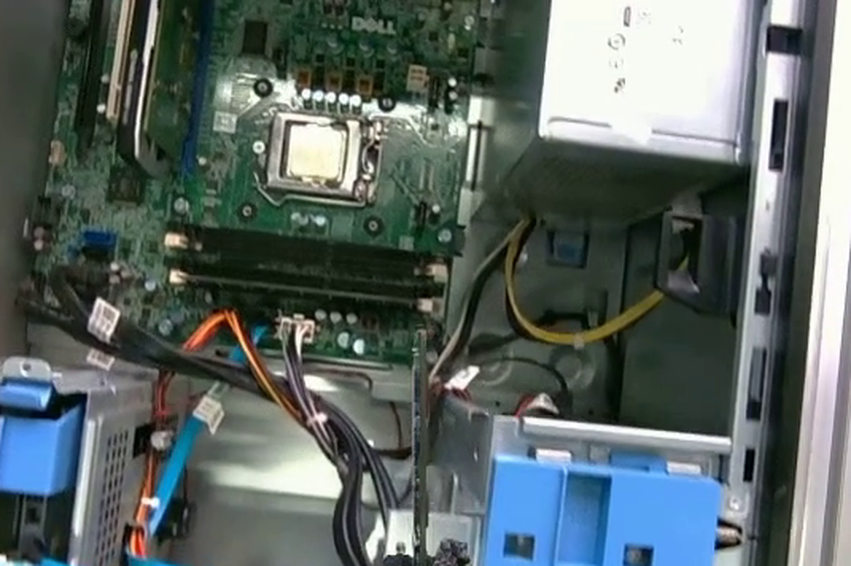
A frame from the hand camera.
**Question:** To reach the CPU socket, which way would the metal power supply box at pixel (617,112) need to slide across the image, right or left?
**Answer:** Left

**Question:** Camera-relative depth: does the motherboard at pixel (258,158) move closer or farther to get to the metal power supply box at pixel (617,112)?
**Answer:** Closer

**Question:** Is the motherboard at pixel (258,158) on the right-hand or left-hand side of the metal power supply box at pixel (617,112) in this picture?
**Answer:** Left

